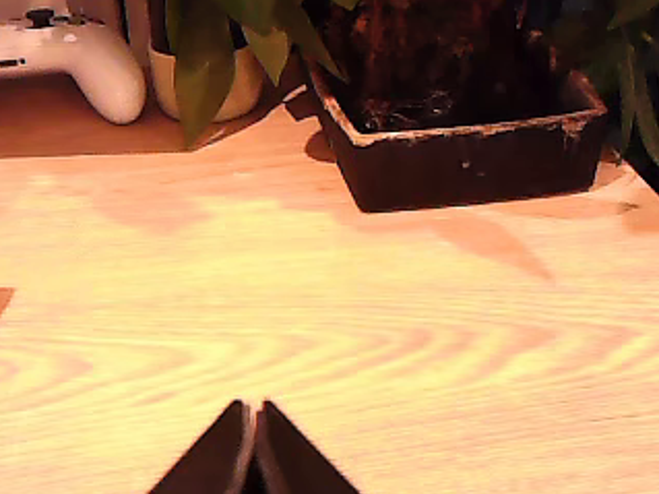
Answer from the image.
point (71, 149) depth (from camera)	52.1 centimetres
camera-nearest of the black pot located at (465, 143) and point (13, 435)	point (13, 435)
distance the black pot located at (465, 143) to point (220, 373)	16.5 centimetres
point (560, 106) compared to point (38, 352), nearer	point (38, 352)
